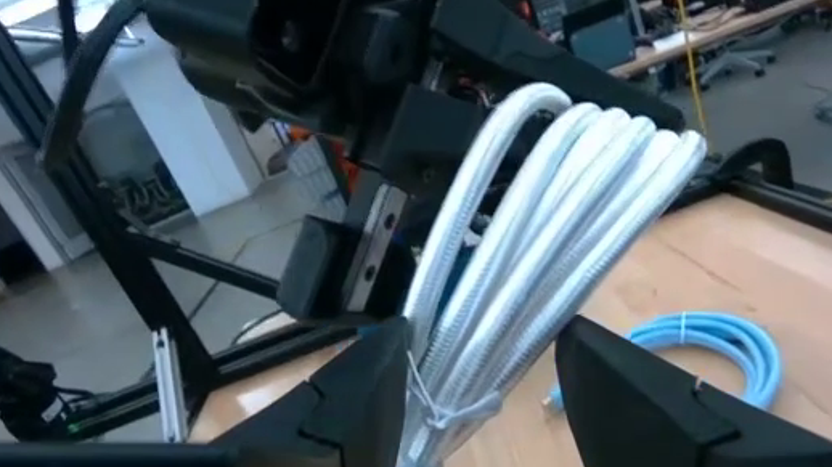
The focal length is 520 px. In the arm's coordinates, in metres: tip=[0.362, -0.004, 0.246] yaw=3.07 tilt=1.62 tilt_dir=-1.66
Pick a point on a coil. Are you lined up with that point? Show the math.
Coil: at (556, 211)
Going straight down, the gripper lands at: (478, 332)
Offset right in the picture ~ 0.023 m
Offset up in the picture ~ 0.000 m
Picture right, in the arm's axes = (cos(yaw), sin(yaw)) = (cos(3.07), sin(3.07)) = (-0.997, 0.072)
Picture up, in the arm's axes = (-sin(yaw), cos(yaw)) = (-0.072, -0.997)
Move = offset right * picture right + offset up * picture up = 0.023 * (-0.997, 0.072) + 0.000 * (-0.072, -0.997) = (-0.023, 0.002) m
Target = tip + move = (0.362, -0.004) + (-0.023, 0.002) = (0.339, -0.002) m
Length of the move = sqrt((-0.023)**2 + 0.002**2) = 0.023 m
Lined up (within 0.02 m)? 0.023 >= 0.02, so no
